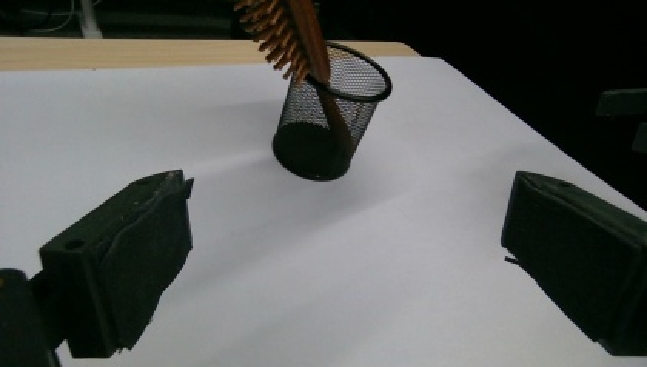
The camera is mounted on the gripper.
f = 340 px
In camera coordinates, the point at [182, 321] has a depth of 204 millimeters.
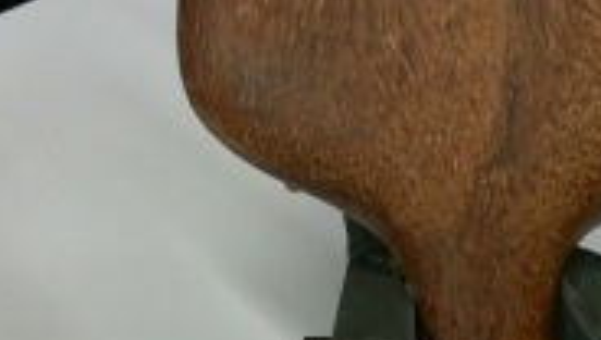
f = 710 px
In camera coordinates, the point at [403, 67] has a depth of 93 millimeters.
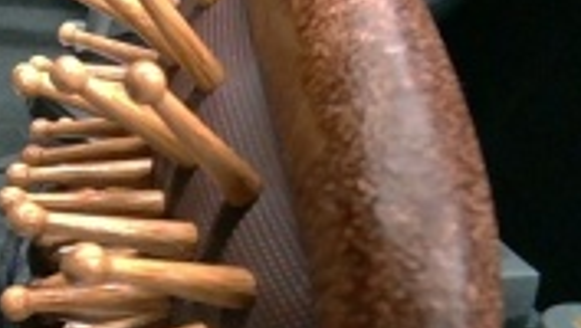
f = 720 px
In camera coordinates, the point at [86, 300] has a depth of 80 millimeters.
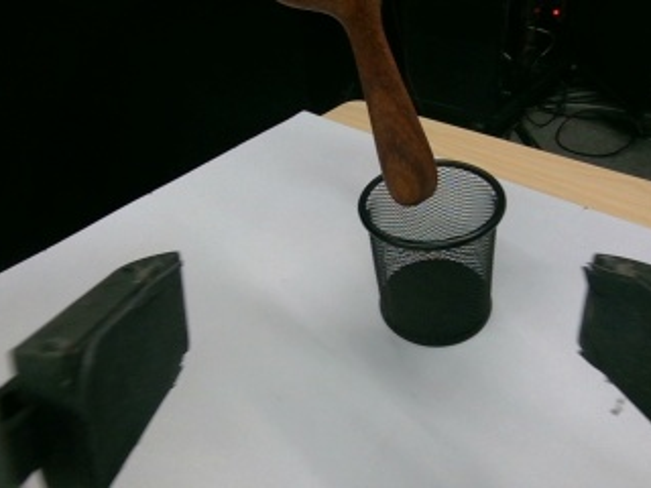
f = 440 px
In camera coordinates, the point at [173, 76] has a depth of 749 millimeters.
